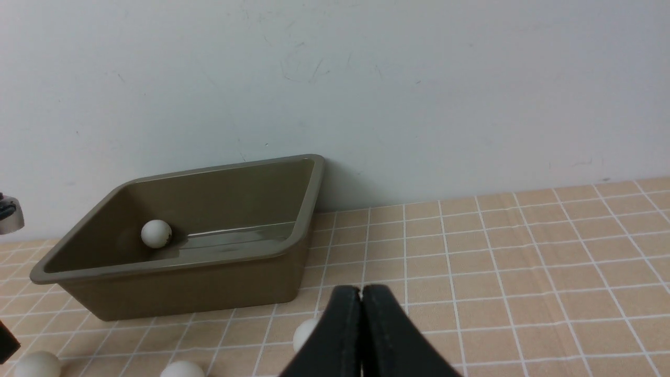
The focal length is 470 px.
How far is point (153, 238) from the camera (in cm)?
65.4
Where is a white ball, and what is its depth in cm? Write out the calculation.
Position in the image: (157, 231)
Edges: (143, 227), (169, 240)
Size in the image = √((169 − 143)² + (240 − 227)²) = 29 px
Actual size ≈ 3.9 cm
Depth = focal length × actual size ÷ size in the image = 470 × 3.9 ÷ 29 = 63.2 cm
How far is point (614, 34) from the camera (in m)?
0.522
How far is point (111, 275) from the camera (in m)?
0.475
